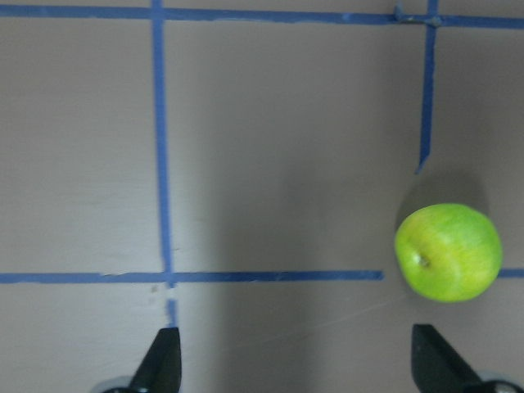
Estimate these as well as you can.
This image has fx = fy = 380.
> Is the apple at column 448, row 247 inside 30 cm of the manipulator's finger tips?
yes
